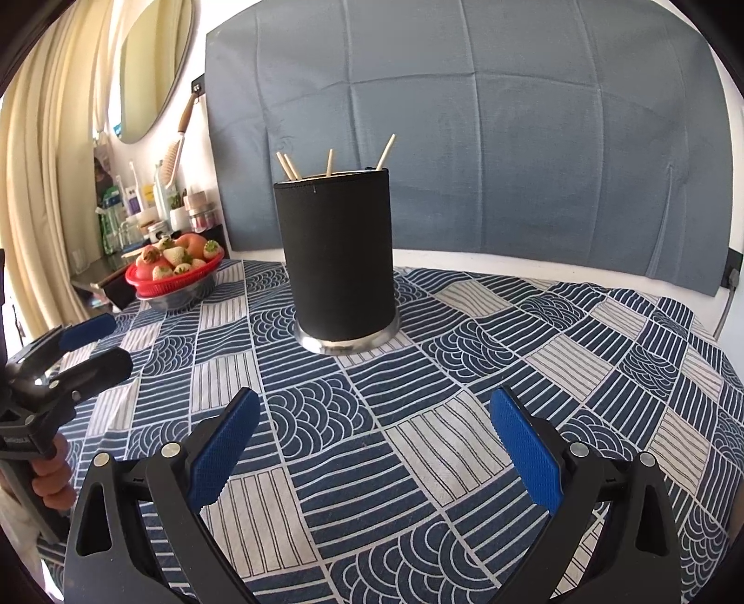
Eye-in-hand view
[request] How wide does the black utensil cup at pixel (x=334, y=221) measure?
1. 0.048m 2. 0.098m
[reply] 2
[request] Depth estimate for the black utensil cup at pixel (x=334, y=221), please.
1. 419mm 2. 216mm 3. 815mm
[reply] 2
